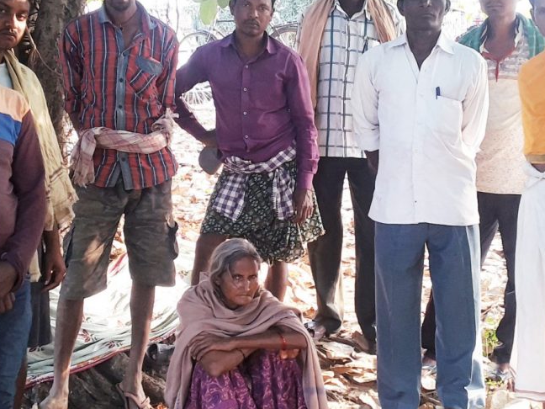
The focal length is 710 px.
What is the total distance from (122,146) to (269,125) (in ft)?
2.65

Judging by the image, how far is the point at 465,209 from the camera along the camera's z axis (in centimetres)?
319

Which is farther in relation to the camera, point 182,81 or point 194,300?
point 182,81

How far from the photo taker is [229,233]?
3.72 m

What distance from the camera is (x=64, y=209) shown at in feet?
9.76

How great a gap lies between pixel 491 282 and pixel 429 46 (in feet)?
10.3

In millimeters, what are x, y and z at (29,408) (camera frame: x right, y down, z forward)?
(-1195, 1005, 3424)

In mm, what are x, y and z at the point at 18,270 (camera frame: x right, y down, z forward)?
(-848, 220, 2317)

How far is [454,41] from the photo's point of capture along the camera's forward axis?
10.8ft

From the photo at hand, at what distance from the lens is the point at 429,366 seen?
13.1ft

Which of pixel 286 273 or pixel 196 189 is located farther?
pixel 196 189

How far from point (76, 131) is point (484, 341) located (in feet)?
9.04

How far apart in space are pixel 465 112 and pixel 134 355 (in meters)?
1.95

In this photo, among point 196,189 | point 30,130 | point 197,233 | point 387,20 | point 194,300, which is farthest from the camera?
point 196,189

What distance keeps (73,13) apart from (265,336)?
205 centimetres

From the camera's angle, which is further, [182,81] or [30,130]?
[182,81]

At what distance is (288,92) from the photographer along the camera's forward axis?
12.2 feet

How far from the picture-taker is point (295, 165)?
3775 mm

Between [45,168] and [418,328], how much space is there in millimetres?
1786

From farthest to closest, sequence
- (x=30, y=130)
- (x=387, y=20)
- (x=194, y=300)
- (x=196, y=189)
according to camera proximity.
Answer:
(x=196, y=189) > (x=387, y=20) > (x=194, y=300) > (x=30, y=130)

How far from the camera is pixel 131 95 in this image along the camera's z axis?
333 centimetres

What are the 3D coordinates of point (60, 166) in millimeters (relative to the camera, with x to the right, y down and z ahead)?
(-916, -165, 3009)

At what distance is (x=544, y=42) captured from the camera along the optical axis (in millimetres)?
3793
